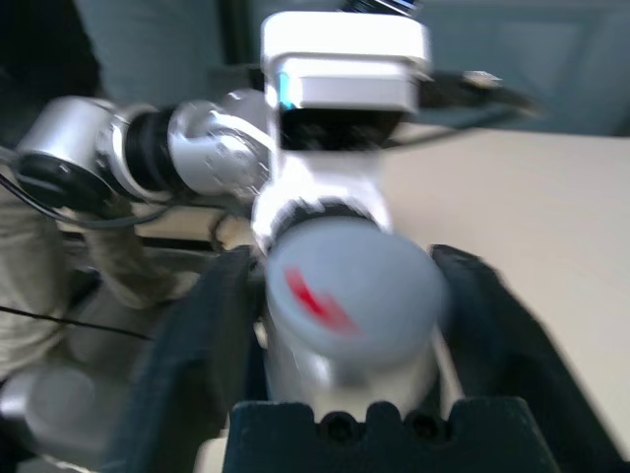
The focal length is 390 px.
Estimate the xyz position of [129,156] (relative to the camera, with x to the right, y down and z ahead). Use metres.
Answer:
(-0.113, -0.051, 0.244)

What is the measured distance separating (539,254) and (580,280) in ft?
0.141

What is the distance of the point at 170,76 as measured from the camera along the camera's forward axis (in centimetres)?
104.1

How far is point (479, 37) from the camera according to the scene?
35.00 inches

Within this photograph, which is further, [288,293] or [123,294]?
[123,294]

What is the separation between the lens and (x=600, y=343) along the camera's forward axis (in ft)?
1.013

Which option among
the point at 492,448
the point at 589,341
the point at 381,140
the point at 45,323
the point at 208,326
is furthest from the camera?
the point at 45,323

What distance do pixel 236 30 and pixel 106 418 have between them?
0.881 metres

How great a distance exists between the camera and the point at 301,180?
184 mm

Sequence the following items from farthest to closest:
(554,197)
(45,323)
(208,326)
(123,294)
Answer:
1. (123,294)
2. (45,323)
3. (554,197)
4. (208,326)

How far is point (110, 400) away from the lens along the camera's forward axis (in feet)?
1.621

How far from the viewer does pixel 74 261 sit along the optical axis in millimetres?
1137

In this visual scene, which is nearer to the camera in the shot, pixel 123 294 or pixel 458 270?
pixel 458 270

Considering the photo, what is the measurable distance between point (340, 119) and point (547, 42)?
1.012 m

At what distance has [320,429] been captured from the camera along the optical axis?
6.1cm

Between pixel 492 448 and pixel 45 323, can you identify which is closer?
pixel 492 448

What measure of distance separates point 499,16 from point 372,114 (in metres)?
0.934

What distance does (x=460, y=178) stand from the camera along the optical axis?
512 millimetres

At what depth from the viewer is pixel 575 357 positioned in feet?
0.980

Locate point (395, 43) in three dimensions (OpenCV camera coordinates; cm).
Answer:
(3.1, -6.8, 13.6)

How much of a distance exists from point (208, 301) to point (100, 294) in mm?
1177

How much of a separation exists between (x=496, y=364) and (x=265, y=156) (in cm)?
16.4

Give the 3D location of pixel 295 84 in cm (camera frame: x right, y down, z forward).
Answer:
(-0.4, -5.6, 14.2)
